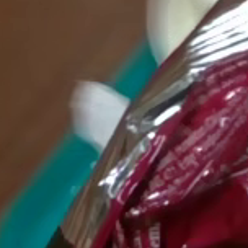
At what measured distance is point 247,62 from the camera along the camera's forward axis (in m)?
0.083

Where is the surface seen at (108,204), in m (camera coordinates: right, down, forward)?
(-0.002, 0.012, 0.080)

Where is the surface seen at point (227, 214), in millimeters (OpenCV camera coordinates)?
(16, 14, 84)

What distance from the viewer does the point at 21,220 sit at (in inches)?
11.59

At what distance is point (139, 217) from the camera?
0.266 feet

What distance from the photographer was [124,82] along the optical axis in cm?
28.9

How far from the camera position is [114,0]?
32.3cm

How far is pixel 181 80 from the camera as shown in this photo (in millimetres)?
84

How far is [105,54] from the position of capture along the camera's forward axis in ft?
1.038

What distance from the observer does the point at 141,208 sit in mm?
81

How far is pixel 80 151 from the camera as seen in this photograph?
11.49 inches
